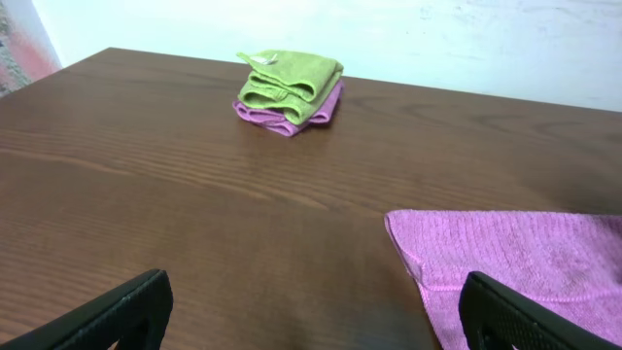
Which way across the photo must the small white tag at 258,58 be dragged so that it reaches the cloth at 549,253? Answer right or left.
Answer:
right
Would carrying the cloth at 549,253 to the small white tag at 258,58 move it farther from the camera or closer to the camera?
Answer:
farther
